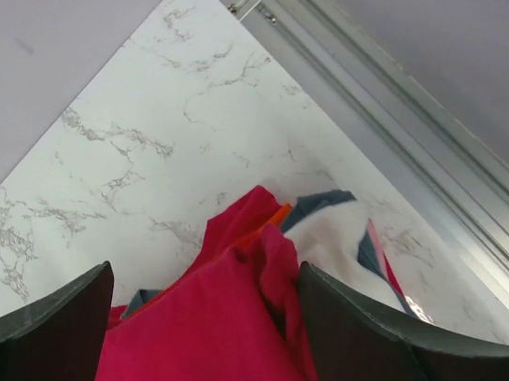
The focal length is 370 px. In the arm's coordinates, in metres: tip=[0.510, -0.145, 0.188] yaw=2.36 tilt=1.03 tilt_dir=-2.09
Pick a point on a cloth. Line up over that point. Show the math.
Cloth: at (199, 369)
Going straight down, the gripper lands at: (230, 272)
Error right in the image ≈ -0.019 m
Error up in the image ≈ -0.049 m
Image right, in the arm's axes = (cos(yaw), sin(yaw)) = (cos(2.36), sin(2.36)) = (-0.710, 0.704)
Image up, in the arm's axes = (-sin(yaw), cos(yaw)) = (-0.704, -0.710)
Move = error right × image right + error up × image up = -0.019 × (-0.710, 0.704) + (-0.049) × (-0.704, -0.710) = (0.048, 0.021) m
New position = tip + move = (0.510, -0.145) + (0.048, 0.021) = (0.558, -0.124) m
Distance to move = √(0.048² + 0.021²) = 0.052 m
Lined up before moving (within 0.02 m)? 0.052 ≥ 0.02, so no
